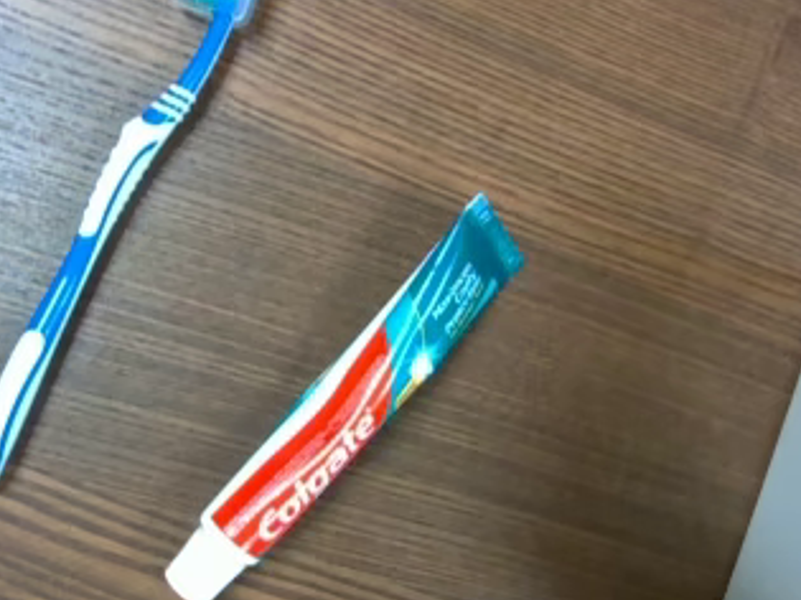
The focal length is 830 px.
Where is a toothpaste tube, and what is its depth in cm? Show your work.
Position in the image: (400, 349)
Edges: (183, 597), (503, 229)
Apparent size = √((503 - 183)² + (597 - 229)²) = 488 px
True size ≈ 14.4 cm
Distance from the camera = focal length × true size / apparent size = 830 × 14.4 / 488 = 24.5 cm
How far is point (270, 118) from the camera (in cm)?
24.7
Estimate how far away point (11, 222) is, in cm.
23.8
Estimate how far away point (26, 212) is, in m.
0.238
